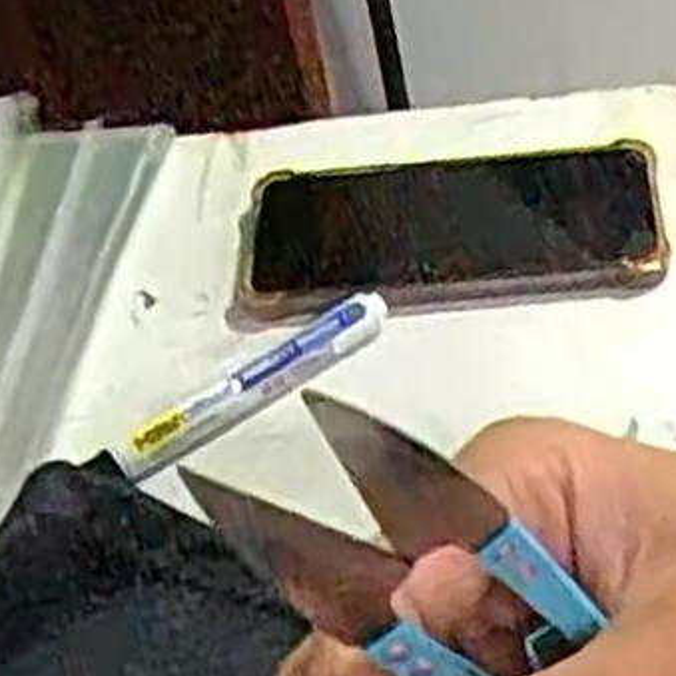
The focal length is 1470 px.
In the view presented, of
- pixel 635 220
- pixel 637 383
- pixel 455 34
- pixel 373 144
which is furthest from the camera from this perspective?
pixel 455 34

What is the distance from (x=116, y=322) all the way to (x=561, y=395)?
7.08 inches

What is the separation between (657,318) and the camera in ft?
1.765

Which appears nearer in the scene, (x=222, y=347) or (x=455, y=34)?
(x=222, y=347)

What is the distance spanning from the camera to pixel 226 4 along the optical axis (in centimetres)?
138.0

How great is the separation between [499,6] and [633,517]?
1430 mm

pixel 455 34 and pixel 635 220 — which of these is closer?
pixel 635 220

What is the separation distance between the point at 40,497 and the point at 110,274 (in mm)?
146

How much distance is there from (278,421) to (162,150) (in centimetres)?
16.2

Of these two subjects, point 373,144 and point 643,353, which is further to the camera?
point 373,144

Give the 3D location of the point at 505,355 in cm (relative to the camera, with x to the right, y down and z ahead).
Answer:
(6.2, 0.7, 54.0)

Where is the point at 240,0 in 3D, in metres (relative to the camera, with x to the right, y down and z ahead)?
(-0.088, -0.308, 1.379)

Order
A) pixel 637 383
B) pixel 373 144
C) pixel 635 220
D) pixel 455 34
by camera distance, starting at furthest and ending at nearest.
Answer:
pixel 455 34
pixel 373 144
pixel 635 220
pixel 637 383

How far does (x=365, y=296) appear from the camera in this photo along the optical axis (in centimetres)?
55.2

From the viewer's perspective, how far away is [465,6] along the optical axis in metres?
1.623

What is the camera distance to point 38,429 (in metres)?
0.551

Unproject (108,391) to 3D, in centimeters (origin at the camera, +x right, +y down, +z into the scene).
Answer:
(-8.6, 2.1, 56.7)

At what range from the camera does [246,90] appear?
1.584 meters

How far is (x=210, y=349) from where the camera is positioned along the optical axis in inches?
22.58

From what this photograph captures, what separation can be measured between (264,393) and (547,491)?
313 millimetres

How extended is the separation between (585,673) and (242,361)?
1.217 feet

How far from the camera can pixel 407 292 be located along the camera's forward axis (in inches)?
22.11

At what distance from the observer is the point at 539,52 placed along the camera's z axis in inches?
67.05
